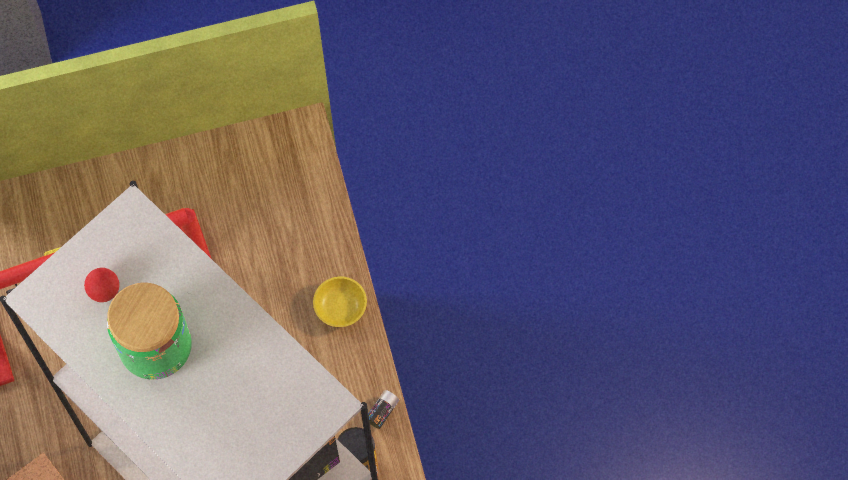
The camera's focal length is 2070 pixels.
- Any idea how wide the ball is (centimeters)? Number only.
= 4
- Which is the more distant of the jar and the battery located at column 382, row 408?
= battery
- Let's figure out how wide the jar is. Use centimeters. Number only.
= 8
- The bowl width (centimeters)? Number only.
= 8
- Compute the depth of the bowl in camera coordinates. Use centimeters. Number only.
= 300
